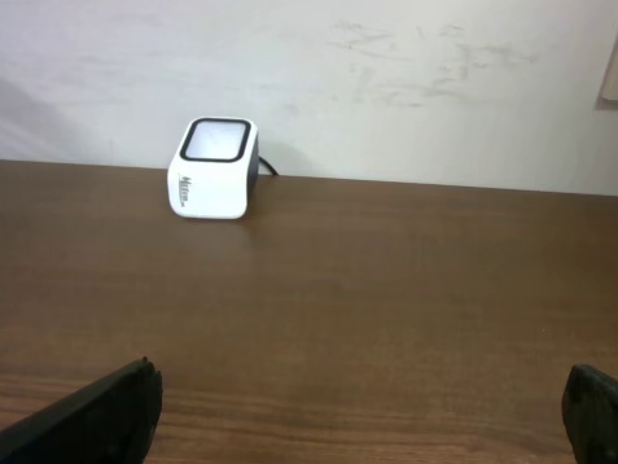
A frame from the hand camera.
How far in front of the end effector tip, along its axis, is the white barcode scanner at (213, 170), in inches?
Approximately 15.3 in
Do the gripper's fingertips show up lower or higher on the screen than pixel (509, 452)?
Higher
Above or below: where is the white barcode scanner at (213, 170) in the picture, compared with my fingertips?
Above
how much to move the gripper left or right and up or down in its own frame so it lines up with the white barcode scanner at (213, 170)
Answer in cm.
Left by 17.0 cm, down by 6.6 cm
